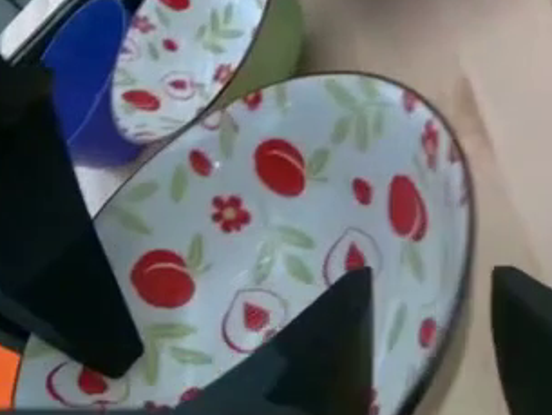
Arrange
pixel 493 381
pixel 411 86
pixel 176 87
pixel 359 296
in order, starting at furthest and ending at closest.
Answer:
pixel 176 87 → pixel 411 86 → pixel 493 381 → pixel 359 296

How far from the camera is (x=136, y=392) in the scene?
16.6 cm

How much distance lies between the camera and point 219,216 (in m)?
0.183

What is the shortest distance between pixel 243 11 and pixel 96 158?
0.461 ft

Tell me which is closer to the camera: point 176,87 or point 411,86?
point 411,86

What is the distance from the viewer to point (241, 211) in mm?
182

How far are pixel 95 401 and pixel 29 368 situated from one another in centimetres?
1.8

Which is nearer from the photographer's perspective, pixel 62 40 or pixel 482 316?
pixel 482 316

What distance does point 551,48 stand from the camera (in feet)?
0.711

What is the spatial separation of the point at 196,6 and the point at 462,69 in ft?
0.555

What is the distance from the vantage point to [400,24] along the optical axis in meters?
0.281

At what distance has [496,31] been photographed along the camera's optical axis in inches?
9.39

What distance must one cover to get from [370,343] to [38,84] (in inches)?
4.27

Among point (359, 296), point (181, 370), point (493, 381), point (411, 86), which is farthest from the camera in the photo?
point (411, 86)

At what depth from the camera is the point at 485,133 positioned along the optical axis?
0.742ft

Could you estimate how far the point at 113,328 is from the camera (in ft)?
0.542

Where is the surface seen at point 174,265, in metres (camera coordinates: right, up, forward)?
(-0.029, -0.017, 0.181)

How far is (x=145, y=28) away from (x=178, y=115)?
0.054m

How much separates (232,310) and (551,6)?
0.174m

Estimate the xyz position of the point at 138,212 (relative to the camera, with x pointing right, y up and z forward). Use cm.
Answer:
(-3.9, -0.1, 18.0)

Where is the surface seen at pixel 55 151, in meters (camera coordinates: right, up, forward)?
(-0.056, 0.015, 0.164)

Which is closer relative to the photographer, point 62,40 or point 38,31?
point 62,40

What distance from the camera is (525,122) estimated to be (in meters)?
0.215
